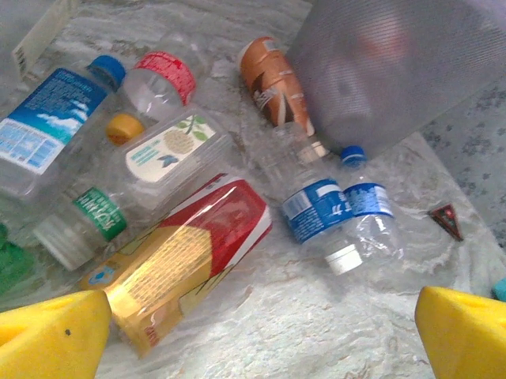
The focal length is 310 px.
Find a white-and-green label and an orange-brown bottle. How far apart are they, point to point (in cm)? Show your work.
White-and-green label: pixel (170, 150), depth: about 24.4 cm
Orange-brown bottle: pixel (273, 79), depth: about 36.8 cm
Offset in the image plane: about 13.3 cm
Depth offset = 36.8 - 24.4 = 12.4 cm
Straight-line distance = sqrt(offset in the image plane^2 + depth offset^2) = sqrt(13.3^2 + 12.4^2) = 18.2 cm
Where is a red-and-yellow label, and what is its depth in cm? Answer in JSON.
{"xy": [186, 264], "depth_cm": 20.4}
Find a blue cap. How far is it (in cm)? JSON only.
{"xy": [109, 69], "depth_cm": 28.1}
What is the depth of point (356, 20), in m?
0.308
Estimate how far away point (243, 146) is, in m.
0.366
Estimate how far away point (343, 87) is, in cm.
35.2
